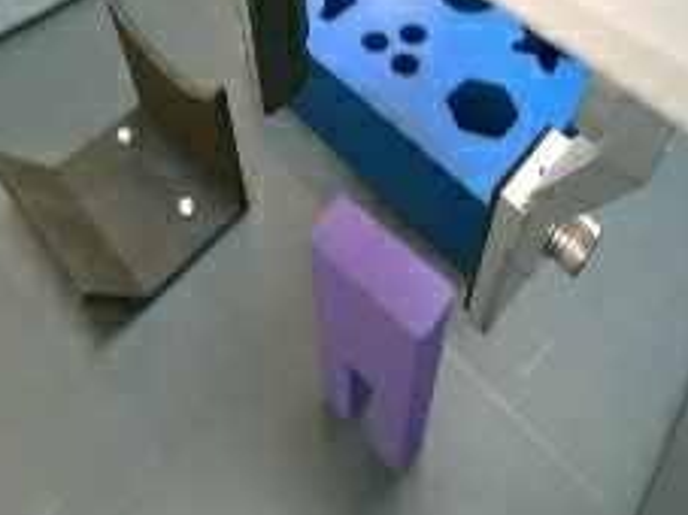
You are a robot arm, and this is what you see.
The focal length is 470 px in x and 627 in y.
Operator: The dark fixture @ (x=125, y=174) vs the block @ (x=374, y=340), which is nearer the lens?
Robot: the block
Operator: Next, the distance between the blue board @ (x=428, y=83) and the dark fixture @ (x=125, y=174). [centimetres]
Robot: around 20.7 cm
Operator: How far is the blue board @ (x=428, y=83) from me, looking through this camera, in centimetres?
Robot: around 29.2 cm
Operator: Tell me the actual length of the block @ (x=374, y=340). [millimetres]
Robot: around 102 mm
